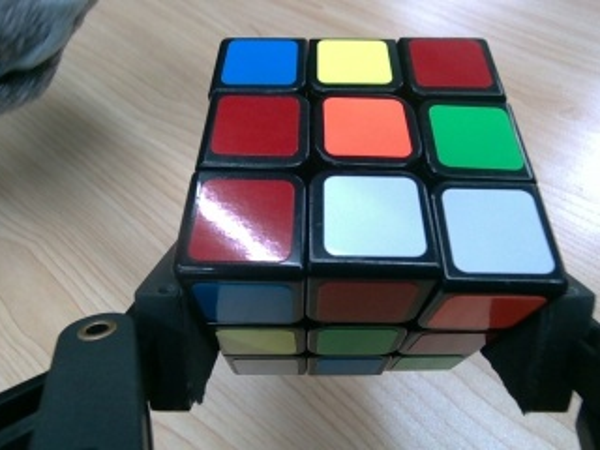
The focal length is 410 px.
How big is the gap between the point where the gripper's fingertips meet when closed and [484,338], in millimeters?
43

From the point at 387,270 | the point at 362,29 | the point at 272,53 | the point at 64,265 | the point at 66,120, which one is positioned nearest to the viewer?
the point at 387,270

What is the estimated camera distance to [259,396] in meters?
0.156

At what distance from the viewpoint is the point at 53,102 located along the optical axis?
0.873 ft

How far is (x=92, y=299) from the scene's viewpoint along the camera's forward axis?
182mm

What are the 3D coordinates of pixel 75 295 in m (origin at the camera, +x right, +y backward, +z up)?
(-0.100, -0.184, -0.032)

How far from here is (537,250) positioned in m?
0.064

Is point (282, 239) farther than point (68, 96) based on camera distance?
No

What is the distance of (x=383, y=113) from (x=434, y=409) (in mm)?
123

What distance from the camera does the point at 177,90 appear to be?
0.269 meters

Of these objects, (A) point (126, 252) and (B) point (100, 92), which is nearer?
(A) point (126, 252)

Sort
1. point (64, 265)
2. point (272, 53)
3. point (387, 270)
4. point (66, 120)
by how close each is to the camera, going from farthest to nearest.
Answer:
point (66, 120)
point (64, 265)
point (272, 53)
point (387, 270)

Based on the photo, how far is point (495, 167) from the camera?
71mm

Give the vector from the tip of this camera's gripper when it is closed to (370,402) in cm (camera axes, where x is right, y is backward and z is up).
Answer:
(1.5, -4.2, -5.9)

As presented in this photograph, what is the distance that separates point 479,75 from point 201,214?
0.062 meters

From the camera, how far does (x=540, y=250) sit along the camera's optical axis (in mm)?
64

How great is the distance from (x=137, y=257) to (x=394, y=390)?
12.9 centimetres

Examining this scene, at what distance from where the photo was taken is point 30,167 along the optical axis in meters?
0.232

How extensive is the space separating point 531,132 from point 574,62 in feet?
0.300

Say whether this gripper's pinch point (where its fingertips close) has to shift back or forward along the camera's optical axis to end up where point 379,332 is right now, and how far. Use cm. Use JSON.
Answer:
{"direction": "back", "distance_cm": 3.4}

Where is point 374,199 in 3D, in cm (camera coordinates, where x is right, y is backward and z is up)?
(1.2, -6.7, 0.4)

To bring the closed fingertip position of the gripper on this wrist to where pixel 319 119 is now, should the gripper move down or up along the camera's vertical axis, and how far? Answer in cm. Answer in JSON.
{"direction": "up", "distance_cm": 2.9}

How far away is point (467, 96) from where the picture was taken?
79 mm

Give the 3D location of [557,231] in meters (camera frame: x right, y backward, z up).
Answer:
(0.129, -0.198, -0.003)

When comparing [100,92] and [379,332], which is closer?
[379,332]

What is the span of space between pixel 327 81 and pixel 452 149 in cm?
2.8

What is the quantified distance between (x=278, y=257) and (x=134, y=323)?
2.7cm
